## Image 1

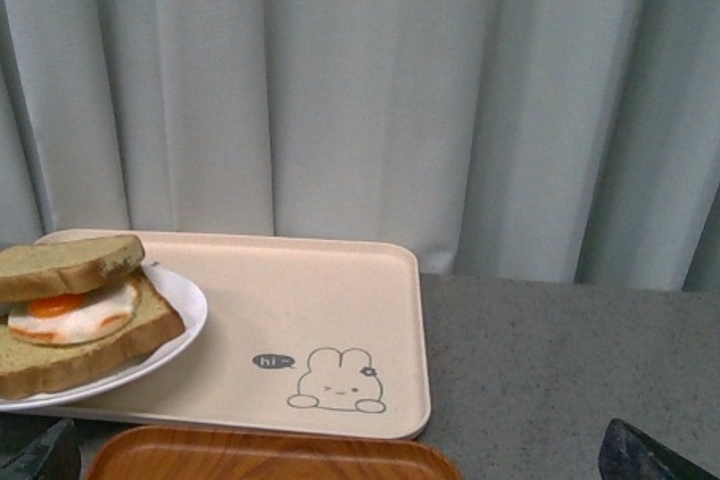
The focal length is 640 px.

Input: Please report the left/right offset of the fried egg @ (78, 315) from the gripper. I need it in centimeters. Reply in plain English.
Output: The lateral shift required before the jaws line up with the fried egg @ (78, 315) is 14 centimetres left.
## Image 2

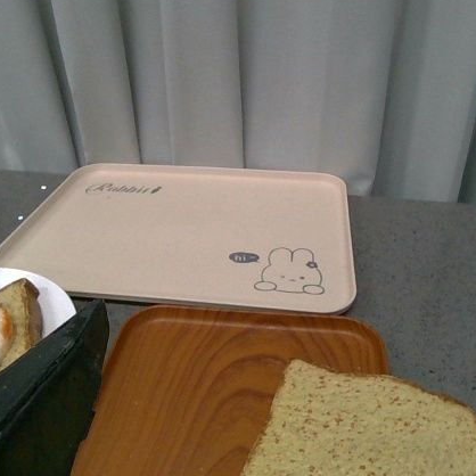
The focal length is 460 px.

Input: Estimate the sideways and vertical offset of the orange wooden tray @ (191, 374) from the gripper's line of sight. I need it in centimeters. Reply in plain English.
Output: In its own frame, the gripper should go toward the orange wooden tray @ (191, 374) by 5 centimetres left and 22 centimetres down.
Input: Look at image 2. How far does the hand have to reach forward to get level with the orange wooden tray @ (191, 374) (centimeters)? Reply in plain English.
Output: The forward distance from the fingertips along the approach axis to the orange wooden tray @ (191, 374) is 17 centimetres.
